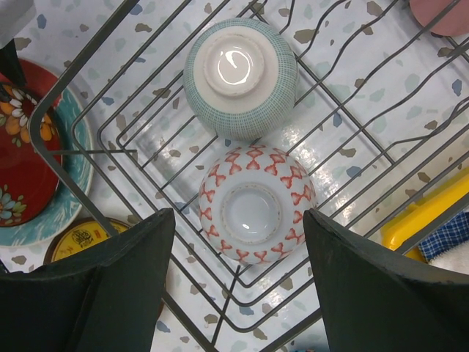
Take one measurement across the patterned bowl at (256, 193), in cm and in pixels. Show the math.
Physical span ≈ 10.5 cm
Opposite edges: (237, 260), (272, 148)
Apparent span = √((272 - 237)² + (260 - 148)²) = 117 px
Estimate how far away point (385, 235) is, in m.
0.247
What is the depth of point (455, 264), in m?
0.253
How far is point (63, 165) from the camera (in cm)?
31.8
